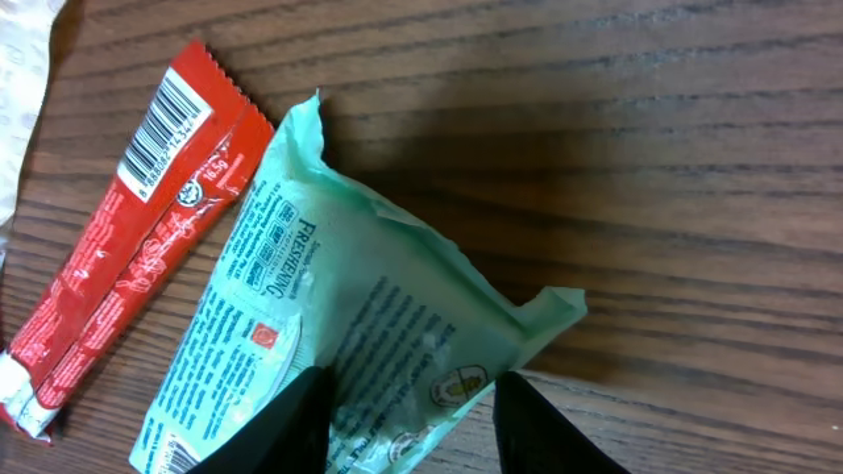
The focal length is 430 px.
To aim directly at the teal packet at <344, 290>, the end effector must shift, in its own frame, up.
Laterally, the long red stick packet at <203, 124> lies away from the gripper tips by 0.054 meters left.
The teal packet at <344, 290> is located 0.028 meters from the end effector's fingertips.
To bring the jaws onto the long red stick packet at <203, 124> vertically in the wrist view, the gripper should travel 0.052 meters up.
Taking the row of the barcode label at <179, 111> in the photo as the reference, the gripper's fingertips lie below it.
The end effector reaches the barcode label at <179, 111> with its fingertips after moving 0.060 meters left, 0.055 meters up and 0.039 meters forward.
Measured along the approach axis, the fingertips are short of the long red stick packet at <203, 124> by 0.037 meters.
